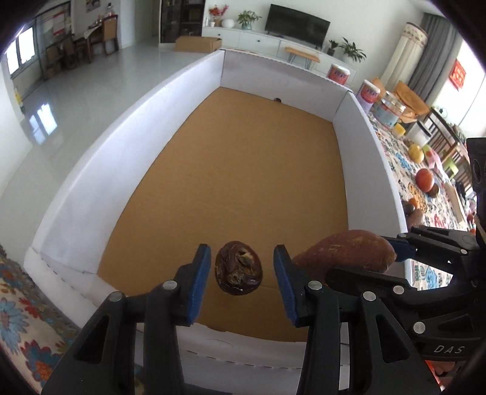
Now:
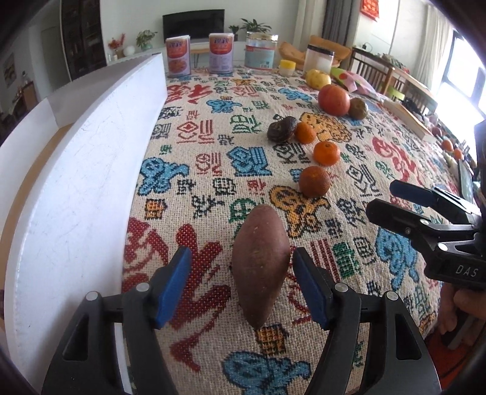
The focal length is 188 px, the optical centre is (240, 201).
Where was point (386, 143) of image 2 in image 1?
[439, 220]
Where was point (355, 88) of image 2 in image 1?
[433, 167]
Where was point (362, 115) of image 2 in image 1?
[434, 196]
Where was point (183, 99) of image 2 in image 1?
hidden
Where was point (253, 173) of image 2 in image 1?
hidden
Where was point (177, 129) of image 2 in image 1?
hidden
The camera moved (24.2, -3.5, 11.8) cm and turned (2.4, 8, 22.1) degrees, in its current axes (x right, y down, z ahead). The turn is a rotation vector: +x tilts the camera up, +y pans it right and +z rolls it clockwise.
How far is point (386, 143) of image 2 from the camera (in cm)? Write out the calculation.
Match in image 1: (439, 220)
Lens distortion: too large to triangulate
Depth ≈ 27.6 cm
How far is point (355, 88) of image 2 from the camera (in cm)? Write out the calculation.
Match in image 1: (433, 167)
Lens distortion: too large to triangulate
Depth ≈ 42.2 cm
